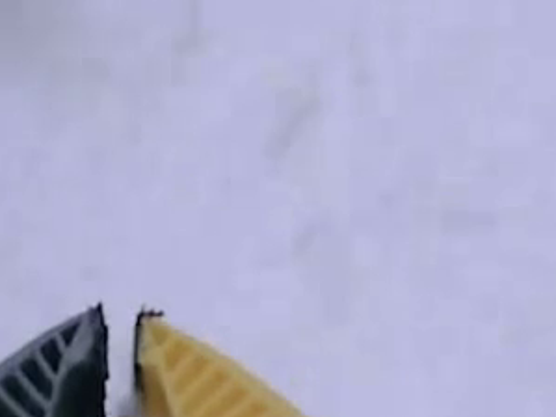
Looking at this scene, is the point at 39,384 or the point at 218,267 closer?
the point at 39,384

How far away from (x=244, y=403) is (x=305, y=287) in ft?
0.215

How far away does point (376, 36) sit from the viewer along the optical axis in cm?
15.9

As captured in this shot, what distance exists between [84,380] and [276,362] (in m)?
0.072

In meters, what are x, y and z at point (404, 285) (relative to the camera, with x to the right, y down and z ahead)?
(0.026, 0.016, 0.182)

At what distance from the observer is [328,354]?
7.32 inches

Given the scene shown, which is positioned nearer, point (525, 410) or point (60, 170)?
point (60, 170)

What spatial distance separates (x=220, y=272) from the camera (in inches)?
6.84

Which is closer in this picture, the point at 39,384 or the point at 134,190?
the point at 39,384

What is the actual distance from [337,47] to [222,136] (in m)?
0.027

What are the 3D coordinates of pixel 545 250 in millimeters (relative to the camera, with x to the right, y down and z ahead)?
(55, 9, 183)

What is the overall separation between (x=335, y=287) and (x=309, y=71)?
4.7 cm

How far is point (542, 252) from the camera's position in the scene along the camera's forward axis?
0.183 m

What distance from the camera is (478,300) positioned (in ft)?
0.609

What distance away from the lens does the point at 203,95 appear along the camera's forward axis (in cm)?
15.8

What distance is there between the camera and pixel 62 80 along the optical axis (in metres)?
0.153

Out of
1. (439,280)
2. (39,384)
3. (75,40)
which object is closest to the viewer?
(39,384)

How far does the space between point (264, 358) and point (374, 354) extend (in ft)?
0.079

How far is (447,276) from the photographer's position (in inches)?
7.17

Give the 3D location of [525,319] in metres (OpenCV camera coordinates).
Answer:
(0.053, 0.024, 0.189)

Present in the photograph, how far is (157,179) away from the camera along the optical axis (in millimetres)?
164

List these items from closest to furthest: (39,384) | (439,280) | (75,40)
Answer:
(39,384)
(75,40)
(439,280)

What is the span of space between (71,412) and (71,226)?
59 millimetres
